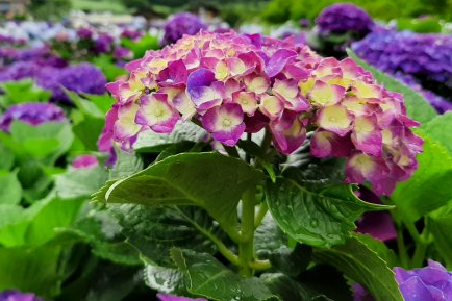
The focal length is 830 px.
(1) Width of the green stem of hydrangea at (247, 231) please.
Solution: Around 0.8 cm across.
(2) How long do you think the flower cluster at (268, 101) is?
Solution: close to 19.0 cm
